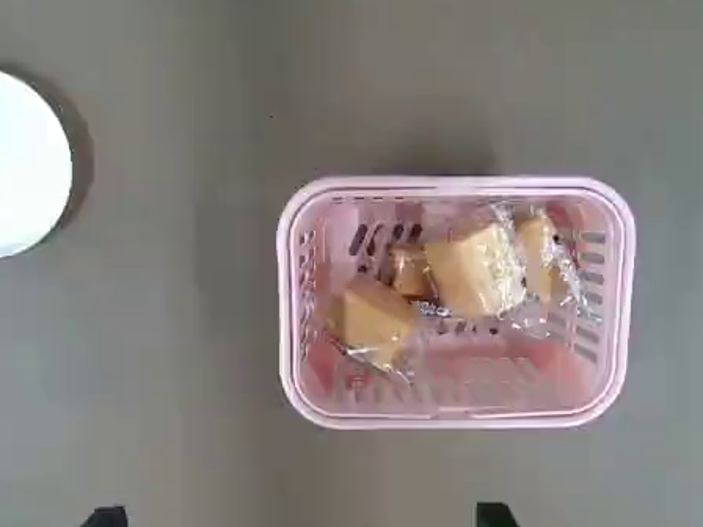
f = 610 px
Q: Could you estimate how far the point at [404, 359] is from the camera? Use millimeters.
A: 580 mm
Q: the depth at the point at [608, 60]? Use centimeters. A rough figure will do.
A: 60 cm
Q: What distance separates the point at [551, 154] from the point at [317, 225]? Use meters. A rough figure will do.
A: 0.24 m
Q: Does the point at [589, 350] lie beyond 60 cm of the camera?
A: no
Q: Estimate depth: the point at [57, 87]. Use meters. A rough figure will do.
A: 0.60 m
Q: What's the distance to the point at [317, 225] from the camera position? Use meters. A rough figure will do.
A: 0.61 m
